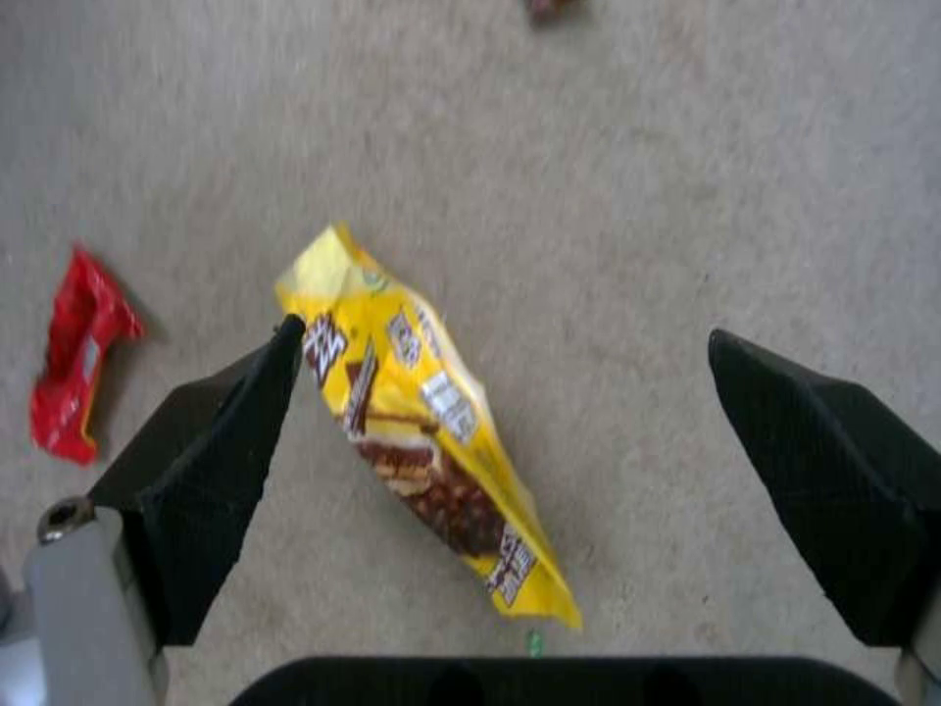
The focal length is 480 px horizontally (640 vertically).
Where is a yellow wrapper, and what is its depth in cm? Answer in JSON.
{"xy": [421, 431], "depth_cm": 23.7}
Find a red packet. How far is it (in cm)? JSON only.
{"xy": [79, 353], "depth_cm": 20.2}
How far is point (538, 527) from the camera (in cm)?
25.2
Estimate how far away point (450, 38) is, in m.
0.264
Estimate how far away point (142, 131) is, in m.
0.217
